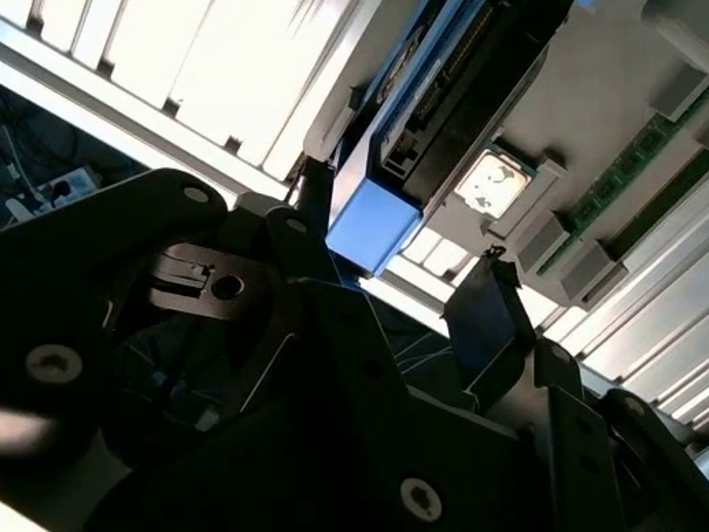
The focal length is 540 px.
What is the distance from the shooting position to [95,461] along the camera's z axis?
6.4 centimetres

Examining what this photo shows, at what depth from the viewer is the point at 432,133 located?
0.507 feet

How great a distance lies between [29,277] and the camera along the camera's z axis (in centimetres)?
7.1

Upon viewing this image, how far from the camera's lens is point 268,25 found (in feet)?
0.938

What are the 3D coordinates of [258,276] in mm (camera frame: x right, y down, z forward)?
(-18, 2, 104)

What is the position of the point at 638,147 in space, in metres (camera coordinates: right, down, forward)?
(0.153, -0.064, 0.290)

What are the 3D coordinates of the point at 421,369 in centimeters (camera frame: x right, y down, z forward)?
(18.6, 28.7, 149.7)

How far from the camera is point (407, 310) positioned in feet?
1.226

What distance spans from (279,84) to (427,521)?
27.8 cm

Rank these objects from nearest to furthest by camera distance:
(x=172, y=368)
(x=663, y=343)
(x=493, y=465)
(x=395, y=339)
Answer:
(x=493, y=465) → (x=663, y=343) → (x=172, y=368) → (x=395, y=339)

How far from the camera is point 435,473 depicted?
6.7 cm

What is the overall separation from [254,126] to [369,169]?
0.567 ft

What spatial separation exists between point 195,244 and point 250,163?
0.775 feet

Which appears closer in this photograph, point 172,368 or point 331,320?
point 331,320

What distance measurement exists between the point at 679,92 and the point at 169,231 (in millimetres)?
276

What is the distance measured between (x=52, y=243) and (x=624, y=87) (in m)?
0.292

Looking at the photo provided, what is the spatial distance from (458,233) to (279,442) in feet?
0.899

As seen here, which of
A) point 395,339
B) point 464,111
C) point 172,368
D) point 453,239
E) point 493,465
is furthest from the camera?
point 395,339

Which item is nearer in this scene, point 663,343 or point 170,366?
point 663,343

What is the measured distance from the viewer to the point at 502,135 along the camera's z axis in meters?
0.300

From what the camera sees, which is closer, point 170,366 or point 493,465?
point 493,465

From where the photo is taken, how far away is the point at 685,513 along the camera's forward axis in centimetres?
9.3

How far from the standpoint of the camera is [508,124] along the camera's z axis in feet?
0.973
